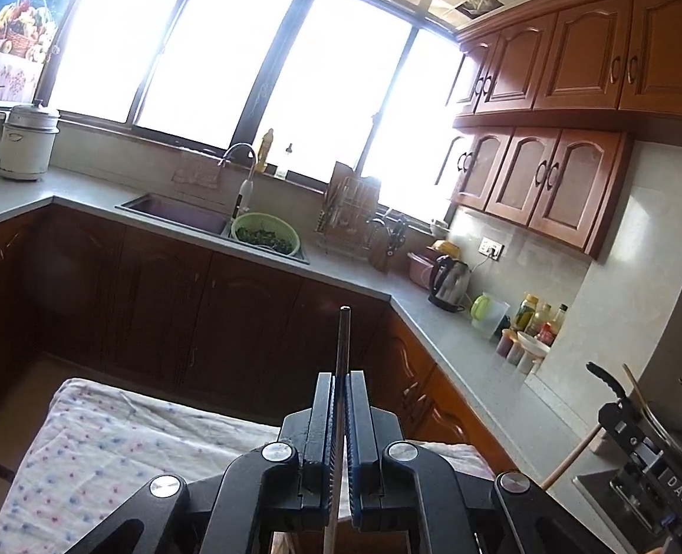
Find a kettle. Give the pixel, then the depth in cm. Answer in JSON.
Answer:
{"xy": [451, 283], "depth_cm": 157.4}

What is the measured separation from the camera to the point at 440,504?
0.198ft

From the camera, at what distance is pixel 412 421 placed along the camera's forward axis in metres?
1.069

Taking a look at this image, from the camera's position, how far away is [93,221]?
44.04 inches

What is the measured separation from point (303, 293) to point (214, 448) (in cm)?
94.1

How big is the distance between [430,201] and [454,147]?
41.1cm

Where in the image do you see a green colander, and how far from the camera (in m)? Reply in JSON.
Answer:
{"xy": [266, 236], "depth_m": 1.567}

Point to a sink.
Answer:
(177, 213)

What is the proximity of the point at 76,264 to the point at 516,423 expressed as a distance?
1567 mm

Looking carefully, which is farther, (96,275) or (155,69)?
(155,69)

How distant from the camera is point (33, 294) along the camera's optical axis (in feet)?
3.524

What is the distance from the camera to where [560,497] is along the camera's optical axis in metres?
0.517

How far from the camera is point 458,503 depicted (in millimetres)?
60

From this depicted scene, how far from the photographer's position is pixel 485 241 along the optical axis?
6.081ft

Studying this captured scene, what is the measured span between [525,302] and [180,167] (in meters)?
1.708

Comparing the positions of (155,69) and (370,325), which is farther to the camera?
(155,69)

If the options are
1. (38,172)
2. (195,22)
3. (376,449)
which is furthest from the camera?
(195,22)

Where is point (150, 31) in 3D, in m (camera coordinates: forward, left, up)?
(1.505, 1.071, 1.407)

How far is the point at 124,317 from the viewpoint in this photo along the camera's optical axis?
1265 millimetres

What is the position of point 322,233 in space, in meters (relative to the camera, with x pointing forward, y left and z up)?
(1.741, 0.088, 0.208)

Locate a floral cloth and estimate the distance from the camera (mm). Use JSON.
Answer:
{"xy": [118, 463], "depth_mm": 360}

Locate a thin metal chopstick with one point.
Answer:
(344,345)
